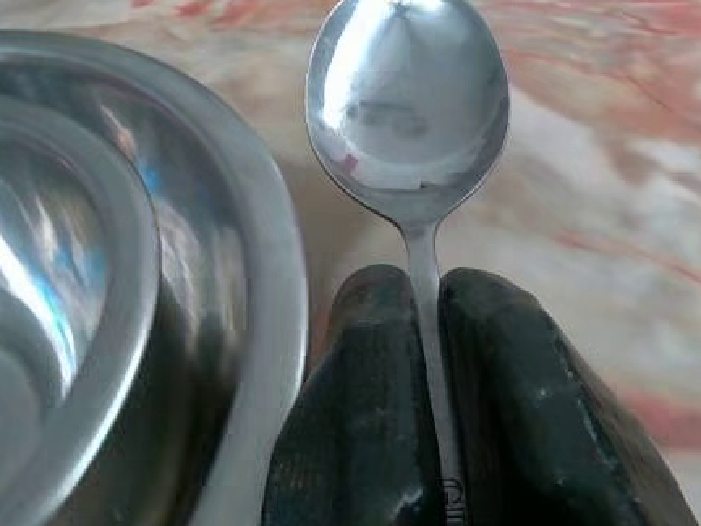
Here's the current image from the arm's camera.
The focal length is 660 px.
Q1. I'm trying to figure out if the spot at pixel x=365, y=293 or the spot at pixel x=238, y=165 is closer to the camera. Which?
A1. the spot at pixel x=365, y=293

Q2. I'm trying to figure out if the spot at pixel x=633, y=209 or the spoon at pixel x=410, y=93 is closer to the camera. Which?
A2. the spoon at pixel x=410, y=93

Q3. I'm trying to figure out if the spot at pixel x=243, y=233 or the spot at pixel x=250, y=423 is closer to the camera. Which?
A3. the spot at pixel x=250, y=423

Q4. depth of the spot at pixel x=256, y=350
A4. 8.8 centimetres

